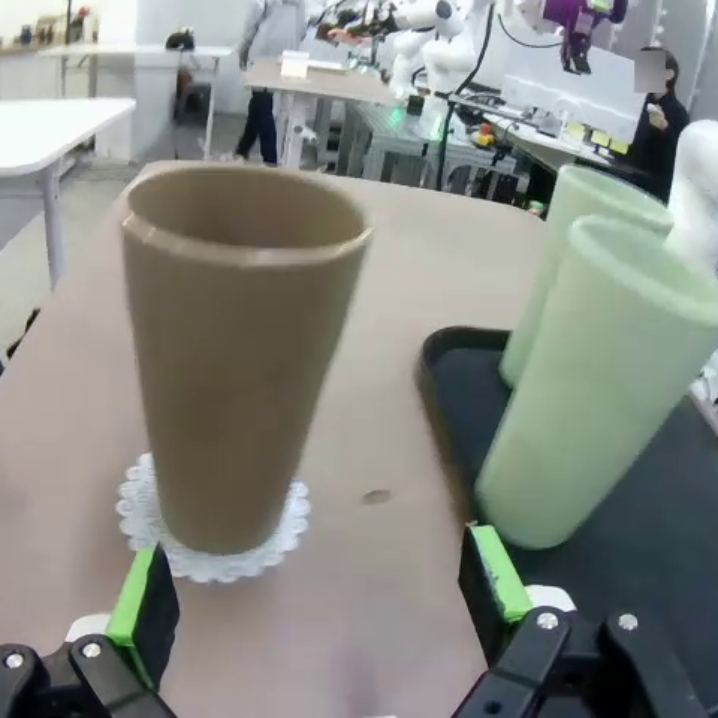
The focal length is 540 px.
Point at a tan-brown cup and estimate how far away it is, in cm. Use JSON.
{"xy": [238, 359], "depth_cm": 16.6}
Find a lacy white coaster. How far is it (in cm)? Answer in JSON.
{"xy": [205, 564], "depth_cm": 24.0}
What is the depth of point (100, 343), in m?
0.358
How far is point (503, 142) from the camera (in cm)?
206.3
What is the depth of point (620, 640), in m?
0.086
